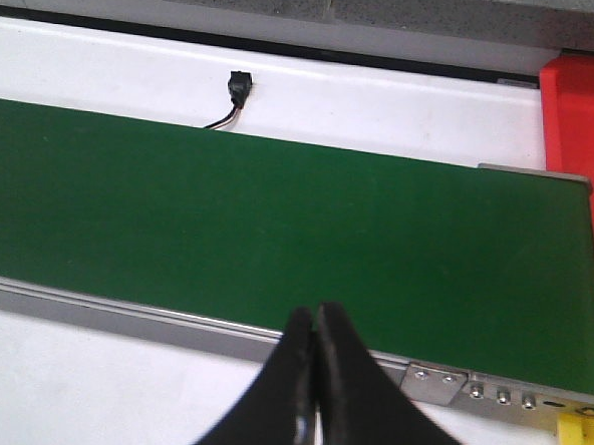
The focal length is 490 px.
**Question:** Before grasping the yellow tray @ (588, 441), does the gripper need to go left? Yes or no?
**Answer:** No

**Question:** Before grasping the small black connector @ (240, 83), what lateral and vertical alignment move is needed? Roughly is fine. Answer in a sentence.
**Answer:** The end effector points straight at the small black connector @ (240, 83) after shifting 0.08 m left and 0.02 m up.

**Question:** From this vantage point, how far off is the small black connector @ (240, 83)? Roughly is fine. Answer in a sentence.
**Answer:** From the viewpoint of this photo, the small black connector @ (240, 83) is 0.50 m away.

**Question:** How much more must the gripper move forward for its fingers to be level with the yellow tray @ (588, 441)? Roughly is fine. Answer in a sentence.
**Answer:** Ignoring sideways offset, the yellow tray @ (588, 441) is ahead of the fingertips along the gripper's axis by 0.15 m.

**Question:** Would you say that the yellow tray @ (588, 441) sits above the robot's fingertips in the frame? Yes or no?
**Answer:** No.

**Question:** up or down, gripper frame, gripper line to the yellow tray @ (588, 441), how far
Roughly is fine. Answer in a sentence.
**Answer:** In the wrist camera image, the vertical offset of the yellow tray @ (588, 441) from the gripper's pointing line is 0.18 m down.

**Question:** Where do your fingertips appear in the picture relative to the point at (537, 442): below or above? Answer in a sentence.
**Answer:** The fingertips appear above the point at (537, 442) in the picture.

